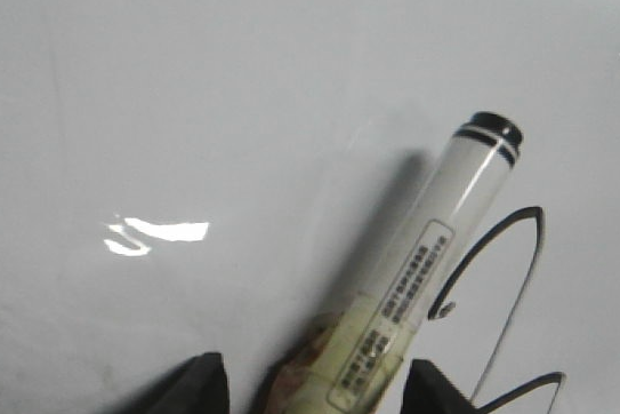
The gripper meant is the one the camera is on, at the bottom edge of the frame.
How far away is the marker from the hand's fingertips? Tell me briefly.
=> Distance from the fingertips to the marker: 0.9 cm.
